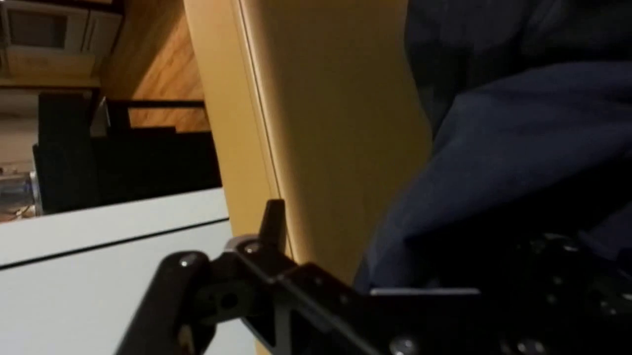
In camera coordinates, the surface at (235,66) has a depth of 275 mm.
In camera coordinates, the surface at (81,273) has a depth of 1150 mm.
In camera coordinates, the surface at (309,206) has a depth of 259 mm.
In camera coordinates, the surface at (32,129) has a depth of 3624 mm.
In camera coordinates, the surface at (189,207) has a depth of 1350 mm.
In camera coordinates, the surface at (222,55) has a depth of 288 mm.
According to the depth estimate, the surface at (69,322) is 1121 mm from the camera.
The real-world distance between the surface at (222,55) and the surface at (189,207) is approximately 1155 mm.
